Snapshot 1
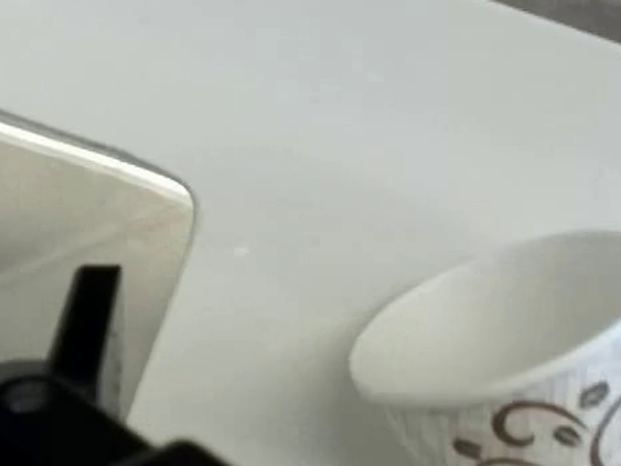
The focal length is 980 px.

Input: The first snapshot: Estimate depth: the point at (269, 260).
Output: 324 millimetres
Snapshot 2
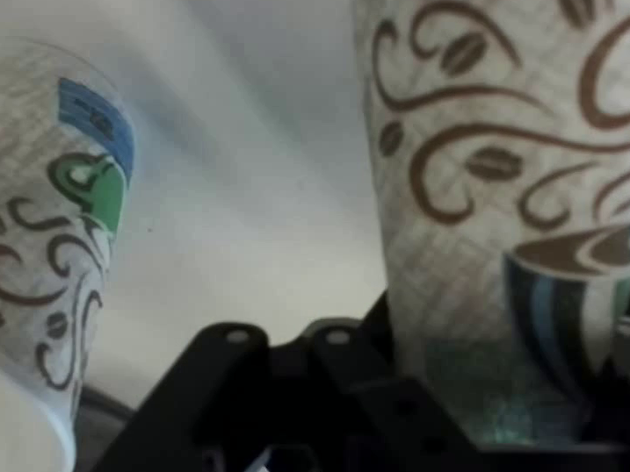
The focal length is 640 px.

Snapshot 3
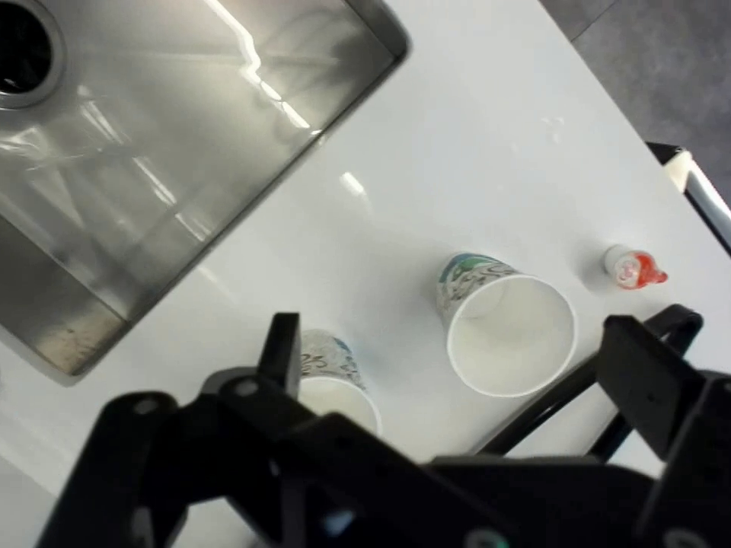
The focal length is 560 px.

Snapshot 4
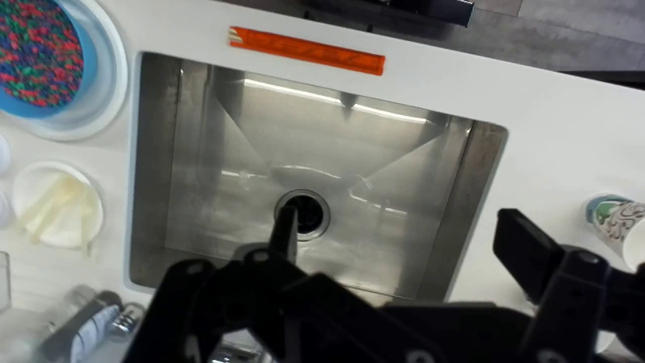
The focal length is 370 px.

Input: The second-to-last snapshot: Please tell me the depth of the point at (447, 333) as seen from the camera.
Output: 374 millimetres
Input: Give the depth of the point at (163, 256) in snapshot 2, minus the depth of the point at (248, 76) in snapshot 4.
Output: -415 millimetres
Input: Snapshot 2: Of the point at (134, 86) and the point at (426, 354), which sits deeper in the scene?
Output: the point at (134, 86)
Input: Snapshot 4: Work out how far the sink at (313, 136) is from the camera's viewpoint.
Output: 712 millimetres
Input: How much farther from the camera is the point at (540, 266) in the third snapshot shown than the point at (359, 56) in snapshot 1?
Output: 163 millimetres
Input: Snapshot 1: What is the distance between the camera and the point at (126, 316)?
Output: 327 millimetres
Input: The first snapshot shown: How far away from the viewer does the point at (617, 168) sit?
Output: 324 millimetres
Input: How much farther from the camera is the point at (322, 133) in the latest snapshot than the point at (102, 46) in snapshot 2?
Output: 510 millimetres
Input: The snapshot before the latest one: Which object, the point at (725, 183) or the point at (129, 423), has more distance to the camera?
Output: the point at (725, 183)
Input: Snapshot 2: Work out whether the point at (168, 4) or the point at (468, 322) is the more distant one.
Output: the point at (168, 4)
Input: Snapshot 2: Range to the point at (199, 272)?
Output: 260 millimetres
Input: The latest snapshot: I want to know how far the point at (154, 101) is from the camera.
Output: 605 millimetres
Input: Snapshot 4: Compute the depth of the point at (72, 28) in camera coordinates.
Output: 471 millimetres
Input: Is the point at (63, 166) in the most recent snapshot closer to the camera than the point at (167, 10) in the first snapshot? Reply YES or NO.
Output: NO
